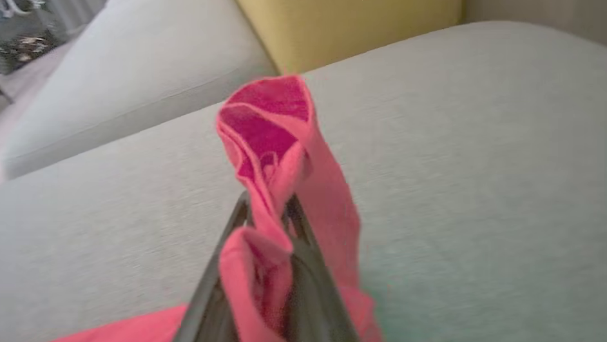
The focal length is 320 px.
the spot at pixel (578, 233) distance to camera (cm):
18.9
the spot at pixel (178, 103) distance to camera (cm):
53.8
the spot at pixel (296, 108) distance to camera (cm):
11.4
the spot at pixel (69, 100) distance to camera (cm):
56.2
